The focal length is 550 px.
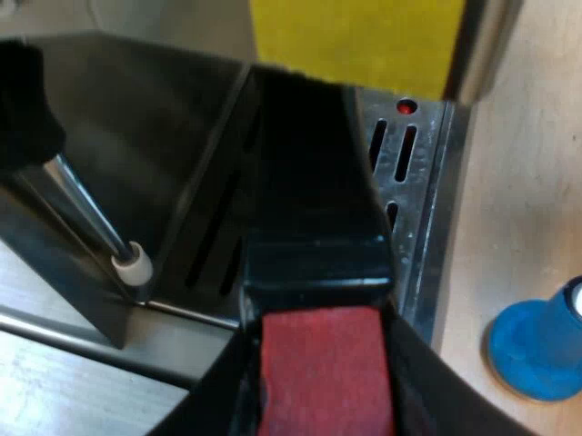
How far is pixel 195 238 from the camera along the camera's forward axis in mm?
258

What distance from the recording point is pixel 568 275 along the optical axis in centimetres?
30.6

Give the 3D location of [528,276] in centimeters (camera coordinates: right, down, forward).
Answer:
(12.7, 2.5, 30.7)

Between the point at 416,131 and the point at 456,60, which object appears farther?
the point at 416,131

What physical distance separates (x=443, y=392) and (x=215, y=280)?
17.4 cm

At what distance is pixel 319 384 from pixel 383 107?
237 mm

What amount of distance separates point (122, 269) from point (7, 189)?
62mm

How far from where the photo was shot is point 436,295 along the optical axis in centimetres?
24.5

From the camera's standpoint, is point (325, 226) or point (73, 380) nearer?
point (325, 226)

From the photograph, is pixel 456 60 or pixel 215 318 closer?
pixel 456 60

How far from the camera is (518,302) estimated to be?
28.7 centimetres

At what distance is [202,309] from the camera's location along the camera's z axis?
0.240 m

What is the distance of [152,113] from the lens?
0.220m

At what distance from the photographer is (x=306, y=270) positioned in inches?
3.42

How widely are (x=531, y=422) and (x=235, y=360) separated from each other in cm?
22.4

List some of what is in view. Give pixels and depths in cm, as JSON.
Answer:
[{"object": "blue tamper", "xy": [536, 350], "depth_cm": 25.8}, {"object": "slotted drip tray", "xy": [423, 191], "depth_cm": 26.9}, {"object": "handle", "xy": [314, 182], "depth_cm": 10.0}]

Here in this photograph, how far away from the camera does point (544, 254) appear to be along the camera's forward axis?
314mm

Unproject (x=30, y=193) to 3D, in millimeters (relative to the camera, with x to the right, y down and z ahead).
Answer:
(-79, -11, 165)
